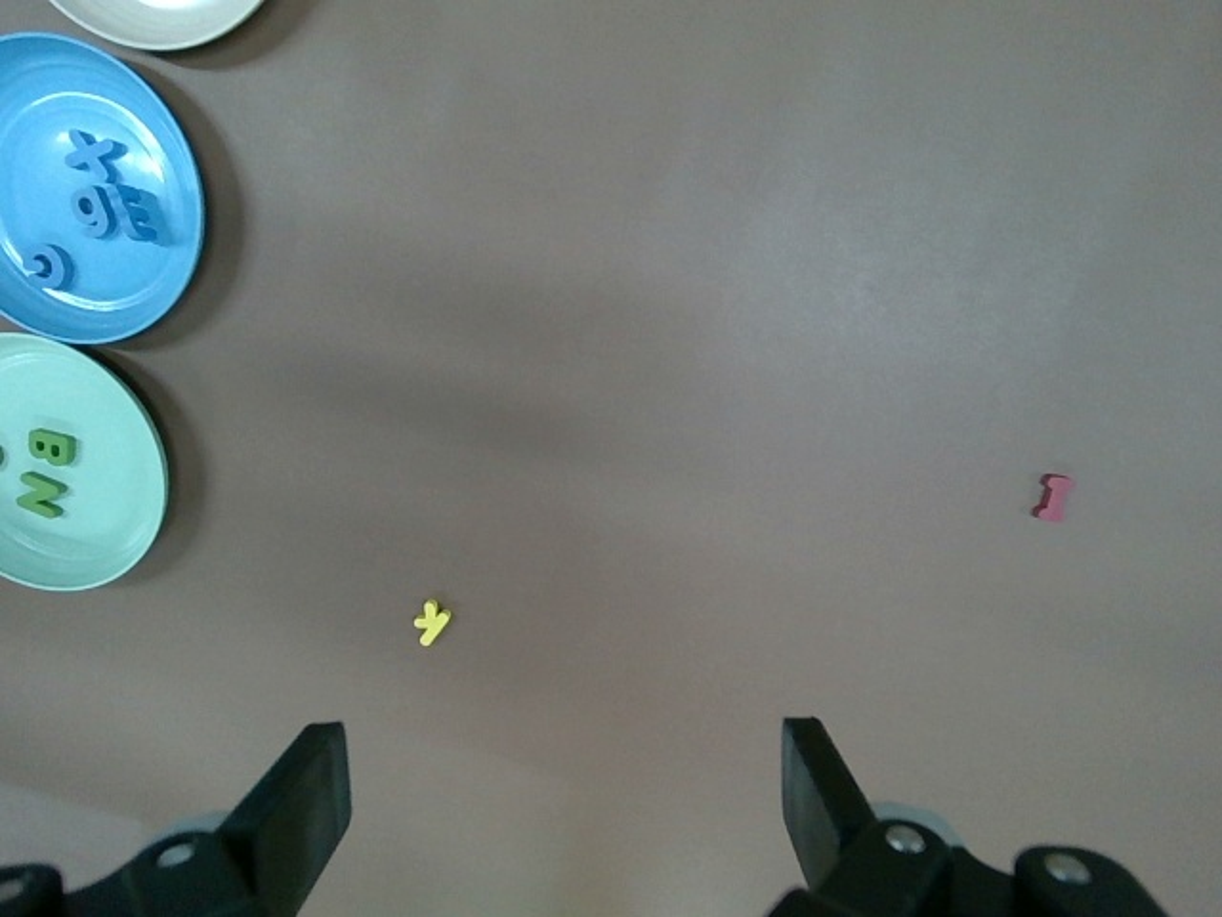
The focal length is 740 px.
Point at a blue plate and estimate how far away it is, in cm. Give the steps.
Location: (100, 176)
Edge pixels: (102, 52), (102, 341)
Size in the image = 341 - 52 = 289 px
Actual size ≈ 18.8 cm
Distance = focal length * actual size / size in the image = 740 * 18.8 / 289 = 48.1 cm
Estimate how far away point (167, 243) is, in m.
0.52
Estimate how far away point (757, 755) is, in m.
0.58
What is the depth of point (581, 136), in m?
0.48
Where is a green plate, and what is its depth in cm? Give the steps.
Location: (83, 463)
Edge pixels: (84, 356), (84, 589)
Size in the image = 589 - 356 = 233 px
Actual size ≈ 18.2 cm
Distance = focal length * actual size / size in the image = 740 * 18.2 / 233 = 57.8 cm
